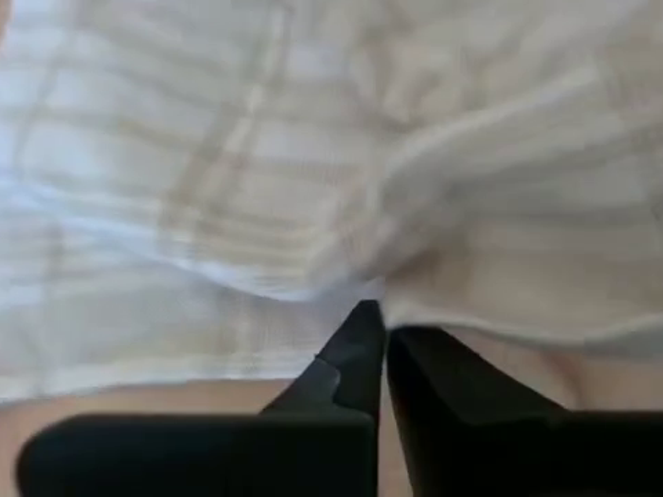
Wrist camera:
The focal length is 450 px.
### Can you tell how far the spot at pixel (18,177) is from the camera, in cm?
17.2 cm.

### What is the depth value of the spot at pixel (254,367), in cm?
13.3 cm.

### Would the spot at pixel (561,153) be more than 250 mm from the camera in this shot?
No.

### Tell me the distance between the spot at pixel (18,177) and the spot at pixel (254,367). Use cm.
12.1 cm.

